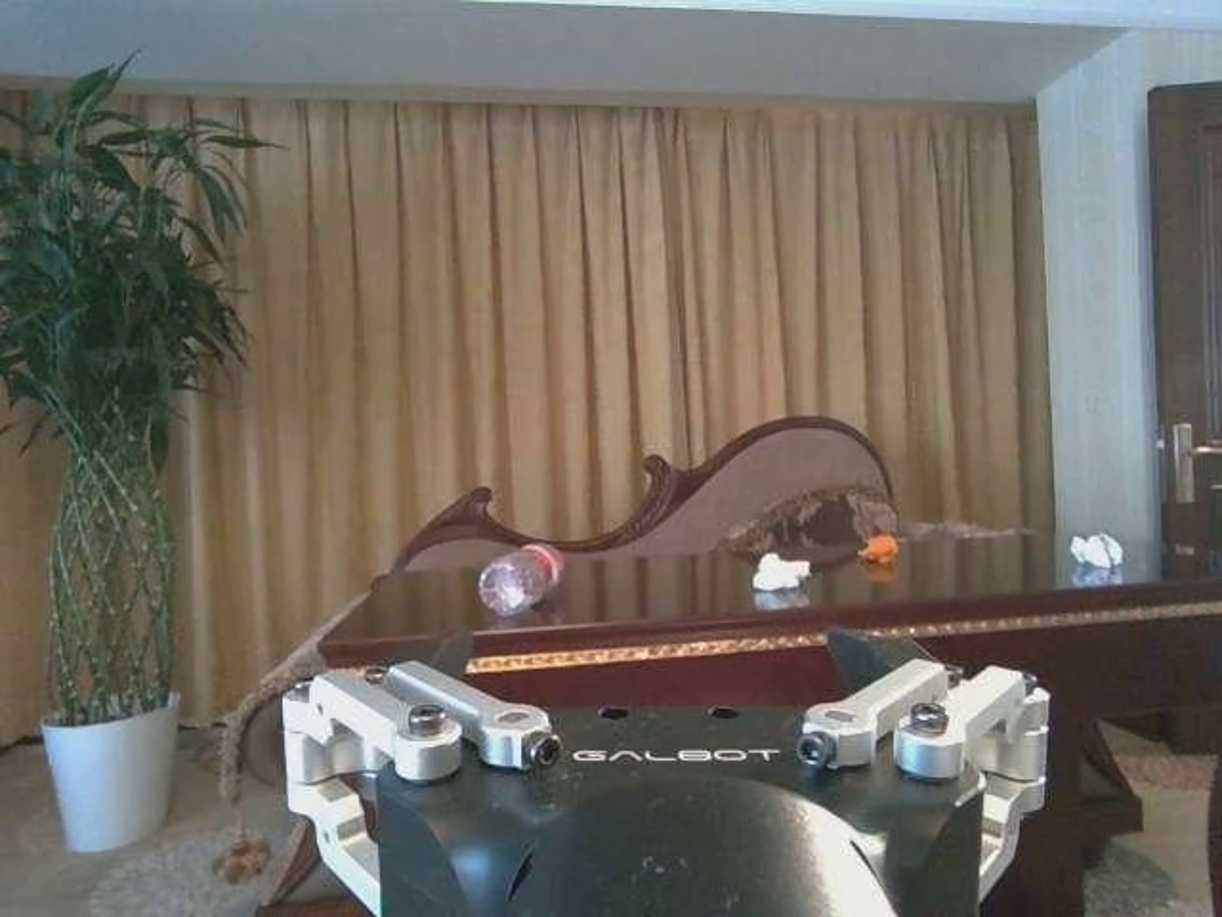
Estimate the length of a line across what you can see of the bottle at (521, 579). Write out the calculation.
Actual size ≈ 6.6 cm
Opposite edges: (508, 553), (534, 604)
Apparent size = √((534 − 508)² + (604 − 553)²) = 57 px
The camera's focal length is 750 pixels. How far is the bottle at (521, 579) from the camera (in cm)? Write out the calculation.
Depth = focal length × actual size / apparent size = 750 × 6.6 / 57 = 86.8 cm
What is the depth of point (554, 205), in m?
2.911
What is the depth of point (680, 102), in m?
2.946
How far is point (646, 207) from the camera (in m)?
2.928
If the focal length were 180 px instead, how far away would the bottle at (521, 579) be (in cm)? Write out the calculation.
Depth = focal length × actual size / apparent size = 180 × 6.6 / 57 = 20.8 cm
